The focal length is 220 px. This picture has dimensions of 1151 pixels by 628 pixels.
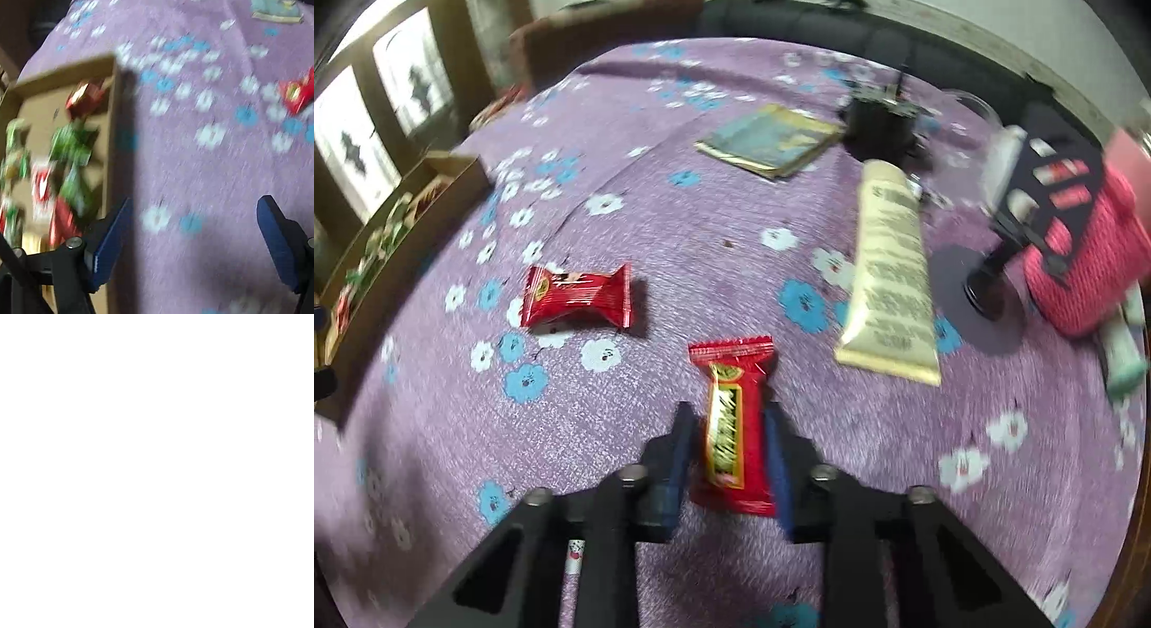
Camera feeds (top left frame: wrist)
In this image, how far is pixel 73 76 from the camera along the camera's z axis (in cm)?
26.6

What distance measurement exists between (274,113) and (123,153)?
160 mm

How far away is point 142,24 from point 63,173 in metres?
0.25

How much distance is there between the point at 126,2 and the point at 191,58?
225 mm

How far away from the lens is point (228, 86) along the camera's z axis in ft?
0.71

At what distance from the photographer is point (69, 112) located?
0.23 m

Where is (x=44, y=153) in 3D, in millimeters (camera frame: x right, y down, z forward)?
(-141, -2, 247)

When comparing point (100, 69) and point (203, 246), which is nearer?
point (203, 246)

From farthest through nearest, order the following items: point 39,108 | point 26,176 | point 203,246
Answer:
1. point 39,108
2. point 26,176
3. point 203,246

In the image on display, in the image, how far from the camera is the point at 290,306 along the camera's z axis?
127 millimetres

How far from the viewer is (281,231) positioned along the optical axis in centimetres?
7.6

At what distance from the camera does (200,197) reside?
187 millimetres

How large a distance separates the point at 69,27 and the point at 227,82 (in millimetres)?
344

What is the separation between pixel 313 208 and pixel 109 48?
1.091 ft

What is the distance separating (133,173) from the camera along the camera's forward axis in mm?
212

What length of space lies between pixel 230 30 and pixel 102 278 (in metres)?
0.30

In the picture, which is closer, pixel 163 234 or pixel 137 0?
pixel 163 234

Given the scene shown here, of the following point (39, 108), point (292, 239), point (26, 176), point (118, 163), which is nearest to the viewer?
point (292, 239)

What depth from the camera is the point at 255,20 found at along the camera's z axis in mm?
250

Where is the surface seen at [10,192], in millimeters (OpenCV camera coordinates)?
(-199, 49, 242)

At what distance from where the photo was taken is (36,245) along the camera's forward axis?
195mm

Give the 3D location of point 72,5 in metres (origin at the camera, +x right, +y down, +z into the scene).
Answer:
(-0.212, -0.339, 0.390)

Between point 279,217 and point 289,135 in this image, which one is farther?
point 289,135
